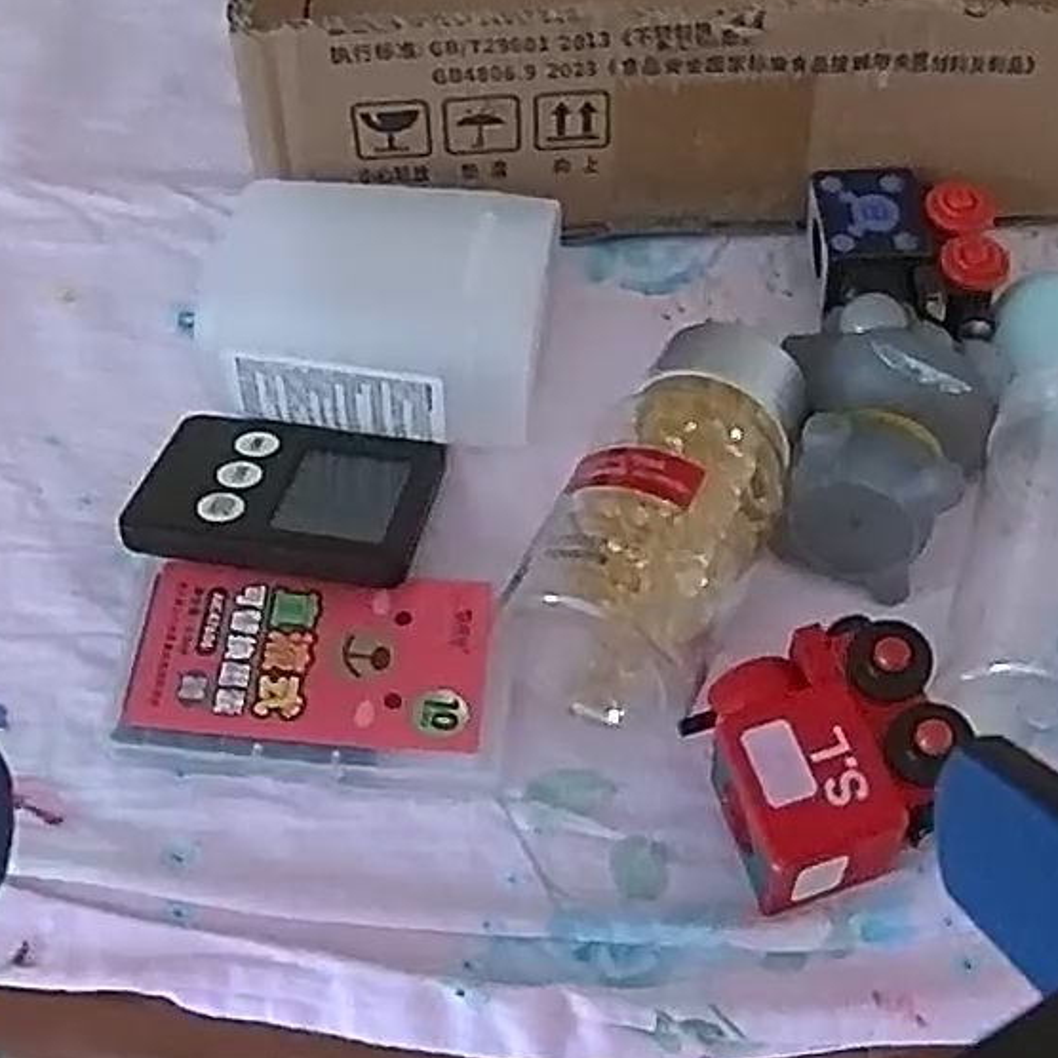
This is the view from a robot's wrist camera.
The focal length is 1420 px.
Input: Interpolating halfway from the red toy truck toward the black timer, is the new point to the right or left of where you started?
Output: left
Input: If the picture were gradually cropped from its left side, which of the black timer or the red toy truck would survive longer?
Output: the red toy truck
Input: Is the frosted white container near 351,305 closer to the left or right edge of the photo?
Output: left
